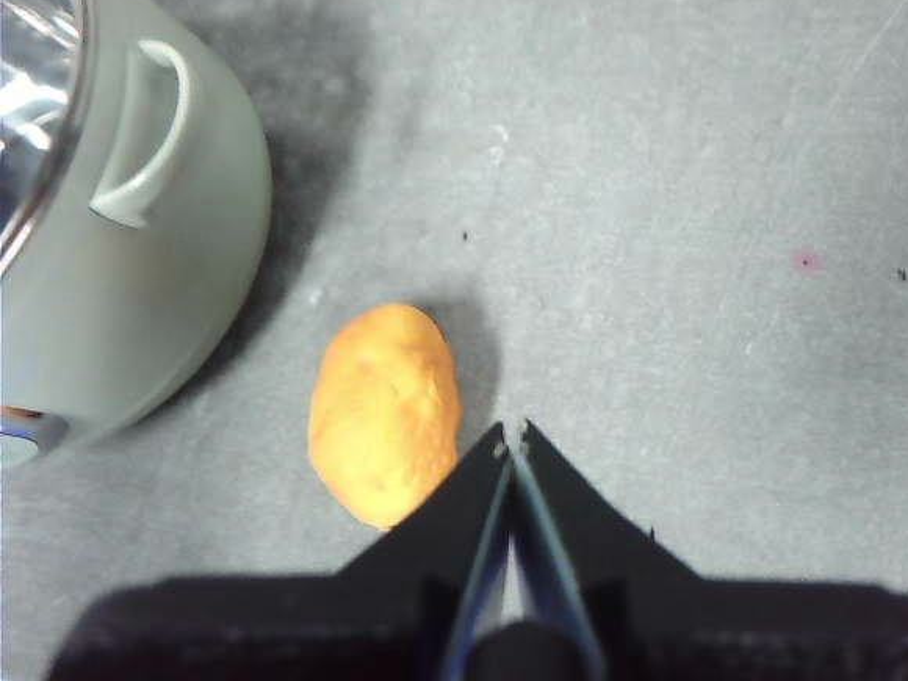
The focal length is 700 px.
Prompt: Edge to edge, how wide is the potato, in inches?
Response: ~2.5 in

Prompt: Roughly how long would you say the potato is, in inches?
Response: ~3.7 in

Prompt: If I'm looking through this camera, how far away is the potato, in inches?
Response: ~11.1 in

